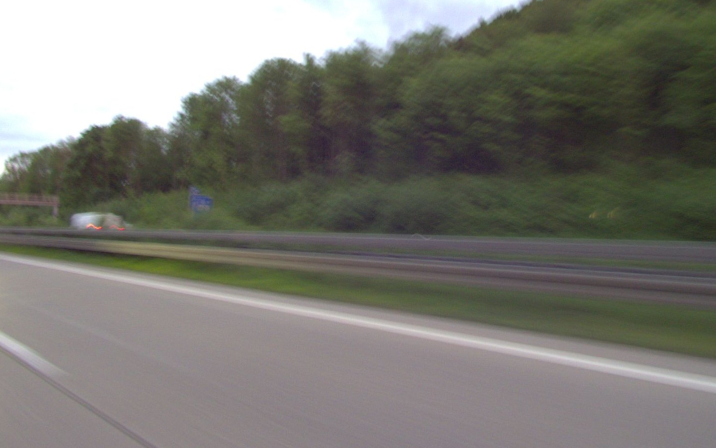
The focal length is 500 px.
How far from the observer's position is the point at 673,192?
28.1 m

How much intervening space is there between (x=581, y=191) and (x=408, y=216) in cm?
1313

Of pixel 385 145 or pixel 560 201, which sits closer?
pixel 560 201

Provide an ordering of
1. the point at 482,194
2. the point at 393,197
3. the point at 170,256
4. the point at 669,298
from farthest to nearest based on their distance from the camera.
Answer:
the point at 393,197, the point at 482,194, the point at 170,256, the point at 669,298

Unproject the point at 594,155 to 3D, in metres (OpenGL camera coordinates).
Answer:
(17.52, 4.87, -36.19)

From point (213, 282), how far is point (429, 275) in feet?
19.4

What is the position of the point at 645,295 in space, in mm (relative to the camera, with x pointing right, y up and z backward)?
(3510, -841, -5984)

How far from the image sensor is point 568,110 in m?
36.1

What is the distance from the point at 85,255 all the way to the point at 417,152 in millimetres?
38941

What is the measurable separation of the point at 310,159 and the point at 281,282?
53.0 metres

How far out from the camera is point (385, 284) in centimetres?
961

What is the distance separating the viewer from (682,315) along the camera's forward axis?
6.29 m

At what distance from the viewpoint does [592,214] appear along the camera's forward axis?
30732mm

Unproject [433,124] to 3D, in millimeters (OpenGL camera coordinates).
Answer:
(6984, 8888, -45571)

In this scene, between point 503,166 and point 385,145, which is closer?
point 503,166

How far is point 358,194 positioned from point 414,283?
35.5 meters

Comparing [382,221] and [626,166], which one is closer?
[626,166]

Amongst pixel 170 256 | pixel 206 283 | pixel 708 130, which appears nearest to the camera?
pixel 206 283

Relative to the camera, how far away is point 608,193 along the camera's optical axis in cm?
3066

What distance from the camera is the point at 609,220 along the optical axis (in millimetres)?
29423

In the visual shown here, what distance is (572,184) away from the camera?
34014 millimetres

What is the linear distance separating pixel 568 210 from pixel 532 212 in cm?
234

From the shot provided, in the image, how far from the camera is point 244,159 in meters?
76.6
